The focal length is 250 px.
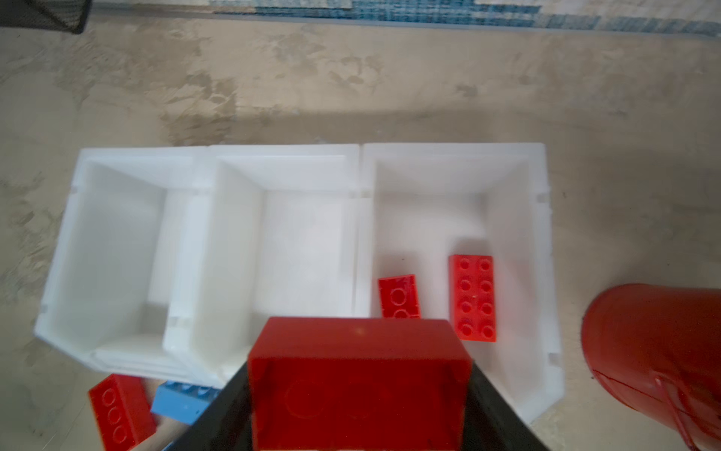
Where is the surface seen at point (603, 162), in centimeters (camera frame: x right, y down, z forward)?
(22.6, -5.1, 23.2)

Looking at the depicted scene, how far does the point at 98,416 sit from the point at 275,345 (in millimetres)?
296

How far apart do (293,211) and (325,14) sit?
248 mm

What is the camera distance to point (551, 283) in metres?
0.150

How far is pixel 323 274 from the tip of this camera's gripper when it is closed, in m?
0.153

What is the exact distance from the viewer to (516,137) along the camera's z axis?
246 mm

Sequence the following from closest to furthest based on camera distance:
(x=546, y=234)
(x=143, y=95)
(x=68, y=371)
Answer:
1. (x=546, y=234)
2. (x=68, y=371)
3. (x=143, y=95)

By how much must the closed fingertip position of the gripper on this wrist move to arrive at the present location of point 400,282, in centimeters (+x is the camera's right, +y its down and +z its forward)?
(3.7, -0.4, 11.8)

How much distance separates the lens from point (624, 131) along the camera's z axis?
9.21 inches

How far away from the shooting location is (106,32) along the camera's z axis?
35.0cm

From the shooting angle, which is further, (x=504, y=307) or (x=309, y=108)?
(x=309, y=108)

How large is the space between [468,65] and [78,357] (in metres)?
0.443

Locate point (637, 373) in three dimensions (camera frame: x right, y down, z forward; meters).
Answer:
(0.179, 0.090, 0.162)

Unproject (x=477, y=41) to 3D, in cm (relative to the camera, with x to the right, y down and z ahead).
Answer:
(12.9, -18.2, 27.1)

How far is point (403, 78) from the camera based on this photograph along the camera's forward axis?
0.274 metres

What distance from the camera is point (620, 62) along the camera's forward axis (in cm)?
24.6

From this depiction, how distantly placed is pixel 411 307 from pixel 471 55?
25.1cm

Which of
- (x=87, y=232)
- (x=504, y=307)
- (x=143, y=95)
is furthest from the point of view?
(x=143, y=95)

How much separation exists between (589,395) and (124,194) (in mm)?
437

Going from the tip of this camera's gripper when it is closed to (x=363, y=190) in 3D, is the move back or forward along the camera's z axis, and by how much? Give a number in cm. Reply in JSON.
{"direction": "forward", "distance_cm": 8.0}

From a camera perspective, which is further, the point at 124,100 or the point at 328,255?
the point at 124,100

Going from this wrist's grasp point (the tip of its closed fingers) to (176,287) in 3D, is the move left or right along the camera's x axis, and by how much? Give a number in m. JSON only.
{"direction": "left", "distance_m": 0.128}

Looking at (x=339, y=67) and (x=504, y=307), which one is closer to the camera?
(x=504, y=307)

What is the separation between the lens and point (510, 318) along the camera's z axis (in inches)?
7.17

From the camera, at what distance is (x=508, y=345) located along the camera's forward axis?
7.24 inches

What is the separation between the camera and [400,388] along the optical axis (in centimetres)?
7.2

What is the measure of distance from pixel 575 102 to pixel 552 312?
0.687 ft
